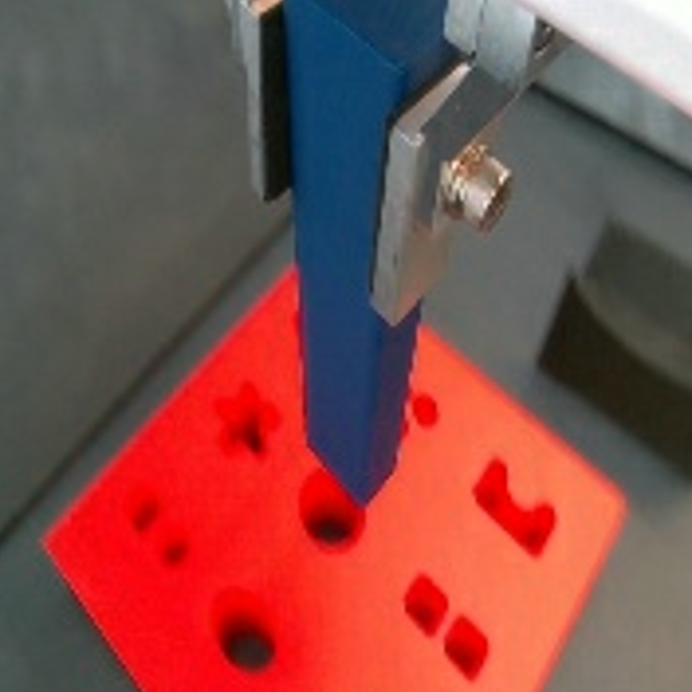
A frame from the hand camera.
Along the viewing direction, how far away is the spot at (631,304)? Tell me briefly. From the viewpoint of this photo, the spot at (631,304) is 0.478m away.
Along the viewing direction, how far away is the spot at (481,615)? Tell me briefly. From the viewpoint of this photo, the spot at (481,615) is 0.319m away.
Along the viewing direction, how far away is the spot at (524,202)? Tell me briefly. From the viewpoint of this photo, the spot at (524,202) is 0.537m away.
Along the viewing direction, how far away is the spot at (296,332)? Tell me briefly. From the viewpoint of this photo, the spot at (296,332) is 0.397m away.
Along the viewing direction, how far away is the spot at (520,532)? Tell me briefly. From the viewpoint of this photo, the spot at (520,532) is 0.361m away.
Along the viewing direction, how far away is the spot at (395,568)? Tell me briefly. From the viewpoint of this photo, the spot at (395,568) is 0.329m away.
